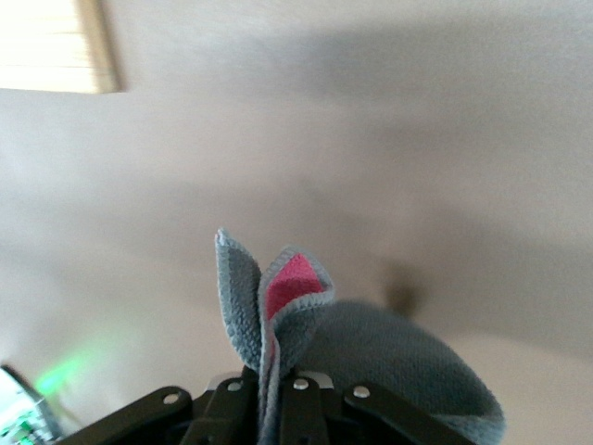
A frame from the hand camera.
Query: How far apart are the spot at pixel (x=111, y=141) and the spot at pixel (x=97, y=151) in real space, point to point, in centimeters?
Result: Around 2.7 cm
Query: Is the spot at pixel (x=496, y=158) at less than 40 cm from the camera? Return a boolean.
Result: True
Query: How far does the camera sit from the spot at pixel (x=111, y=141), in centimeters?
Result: Around 31.6 cm
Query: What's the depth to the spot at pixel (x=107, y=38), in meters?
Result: Around 0.265 m
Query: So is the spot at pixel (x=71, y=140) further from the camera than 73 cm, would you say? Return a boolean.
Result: False
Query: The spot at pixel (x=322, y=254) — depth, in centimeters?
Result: Around 26.1 cm
